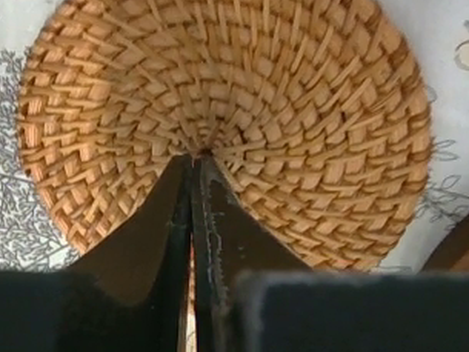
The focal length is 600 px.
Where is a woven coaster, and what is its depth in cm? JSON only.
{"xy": [232, 48], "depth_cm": 14.4}
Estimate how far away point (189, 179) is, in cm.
12.6
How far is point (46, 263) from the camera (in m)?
0.183
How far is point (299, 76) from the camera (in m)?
0.144
